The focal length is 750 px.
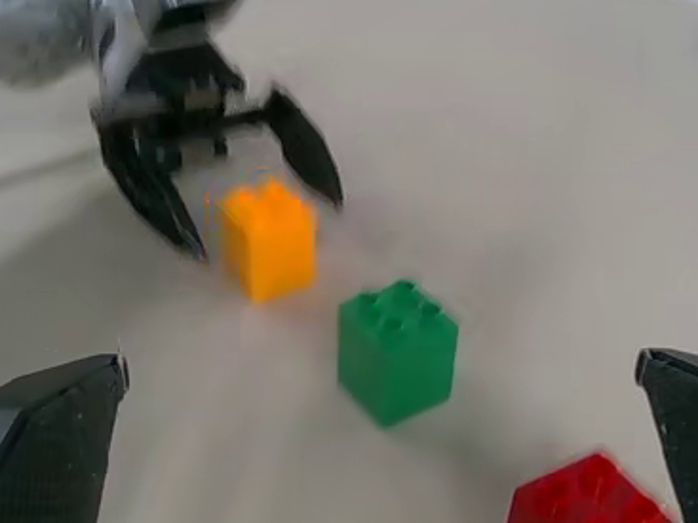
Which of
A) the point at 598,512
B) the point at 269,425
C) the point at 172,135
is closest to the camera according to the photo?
the point at 598,512

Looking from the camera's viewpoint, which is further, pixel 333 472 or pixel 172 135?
pixel 172 135

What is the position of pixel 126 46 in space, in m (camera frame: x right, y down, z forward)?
(-0.097, -0.093, 0.332)

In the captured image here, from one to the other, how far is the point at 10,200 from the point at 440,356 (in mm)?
249

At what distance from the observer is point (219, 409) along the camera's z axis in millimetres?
271

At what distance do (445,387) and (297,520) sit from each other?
0.076 metres

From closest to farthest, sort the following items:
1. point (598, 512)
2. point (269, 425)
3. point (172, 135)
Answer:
1. point (598, 512)
2. point (269, 425)
3. point (172, 135)

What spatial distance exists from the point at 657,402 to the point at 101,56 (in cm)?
31.1

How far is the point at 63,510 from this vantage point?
0.078 metres

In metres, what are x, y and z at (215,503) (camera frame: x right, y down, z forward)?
(-0.043, 0.078, 0.236)

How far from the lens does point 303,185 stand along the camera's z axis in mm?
402

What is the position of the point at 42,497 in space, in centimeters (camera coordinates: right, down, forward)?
(-3.1, 2.4, 7.3)

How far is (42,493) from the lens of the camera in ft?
0.240

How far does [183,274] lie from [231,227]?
3.4 centimetres

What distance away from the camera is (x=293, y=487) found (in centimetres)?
24.2

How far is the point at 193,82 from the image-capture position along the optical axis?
1.147 ft

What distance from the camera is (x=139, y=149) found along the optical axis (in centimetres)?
35.0

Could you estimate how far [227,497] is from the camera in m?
0.239

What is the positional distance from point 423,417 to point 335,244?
11.7 cm

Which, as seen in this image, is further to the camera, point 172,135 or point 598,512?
point 172,135

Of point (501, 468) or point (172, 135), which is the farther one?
point (172, 135)

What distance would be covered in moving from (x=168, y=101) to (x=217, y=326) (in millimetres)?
112

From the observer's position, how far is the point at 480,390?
0.918 feet
